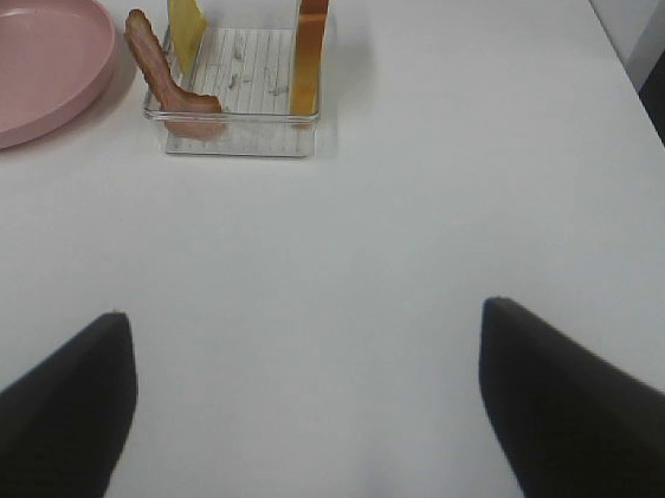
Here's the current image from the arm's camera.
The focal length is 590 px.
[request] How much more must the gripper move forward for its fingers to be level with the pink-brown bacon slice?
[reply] ~34.7 cm
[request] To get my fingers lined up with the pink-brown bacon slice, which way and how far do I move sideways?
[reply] 8.8 cm to the left
